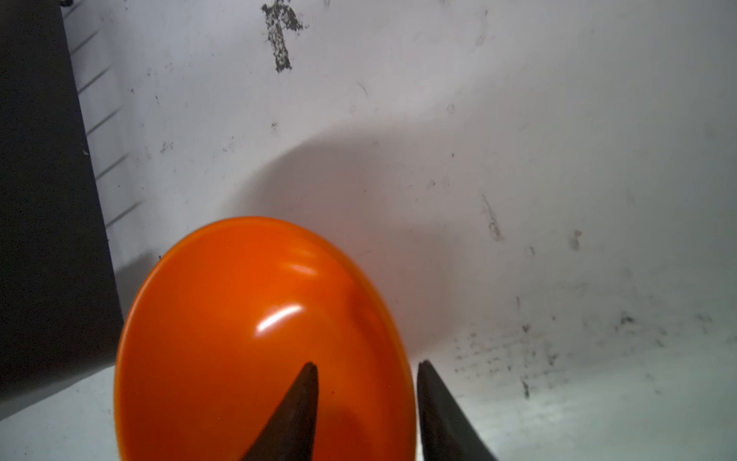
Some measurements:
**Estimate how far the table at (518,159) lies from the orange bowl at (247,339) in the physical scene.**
Around 149 millimetres

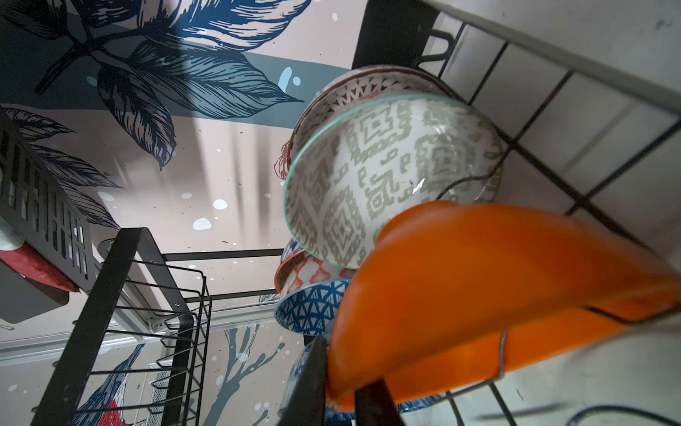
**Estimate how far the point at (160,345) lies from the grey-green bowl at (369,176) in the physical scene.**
Around 745 millimetres

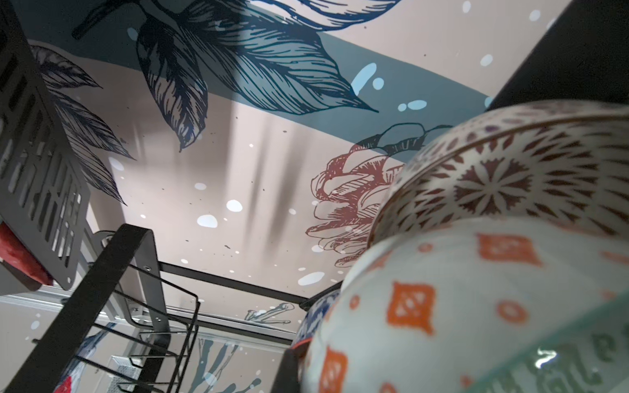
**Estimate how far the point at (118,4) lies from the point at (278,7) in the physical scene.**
Around 134 millimetres

